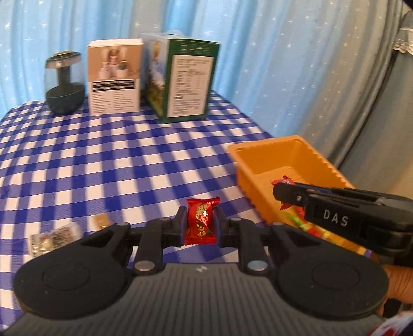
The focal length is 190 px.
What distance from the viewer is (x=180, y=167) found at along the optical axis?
34.8 cm

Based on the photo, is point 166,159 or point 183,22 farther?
point 183,22

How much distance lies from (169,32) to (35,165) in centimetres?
45.9

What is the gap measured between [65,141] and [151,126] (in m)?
0.203

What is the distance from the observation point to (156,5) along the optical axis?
44.9 centimetres

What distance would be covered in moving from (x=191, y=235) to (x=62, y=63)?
1.660 ft

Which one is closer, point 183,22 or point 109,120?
point 109,120

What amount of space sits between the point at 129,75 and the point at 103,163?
230 mm

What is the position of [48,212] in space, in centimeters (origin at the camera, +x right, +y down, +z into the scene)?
(-23.1, 7.4, 21.8)

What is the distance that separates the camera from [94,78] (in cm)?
37.6

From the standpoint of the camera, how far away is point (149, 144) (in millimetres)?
380

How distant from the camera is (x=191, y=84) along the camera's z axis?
414 millimetres

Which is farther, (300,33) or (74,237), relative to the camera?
(300,33)

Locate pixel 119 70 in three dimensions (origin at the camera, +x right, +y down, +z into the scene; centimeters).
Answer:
(-19.3, -22.0, 38.9)

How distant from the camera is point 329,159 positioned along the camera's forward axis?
110.1cm

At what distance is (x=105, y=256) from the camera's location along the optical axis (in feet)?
0.198

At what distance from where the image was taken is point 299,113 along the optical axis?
0.943 metres
